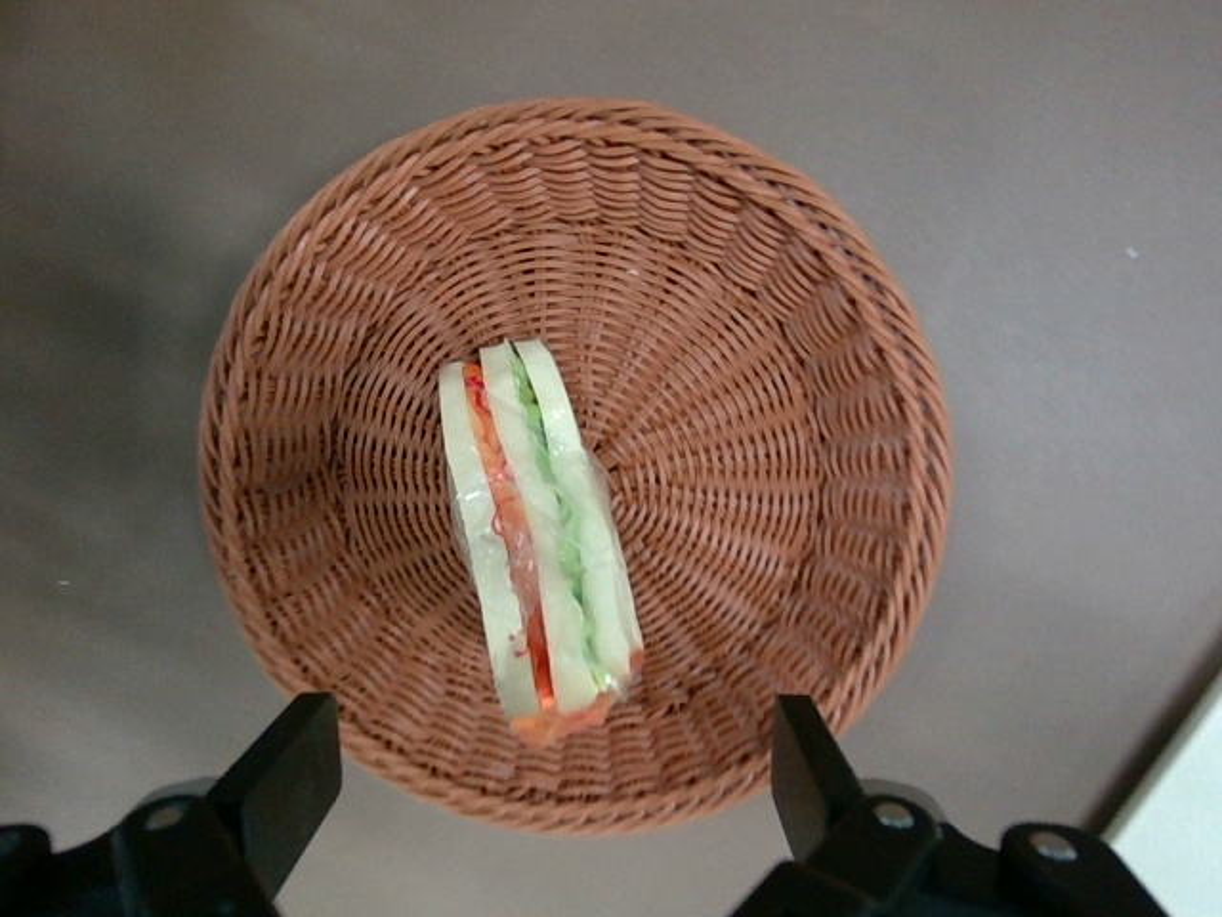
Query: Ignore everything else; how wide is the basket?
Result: 28.9 cm.
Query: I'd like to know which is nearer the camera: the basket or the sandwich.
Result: The sandwich.
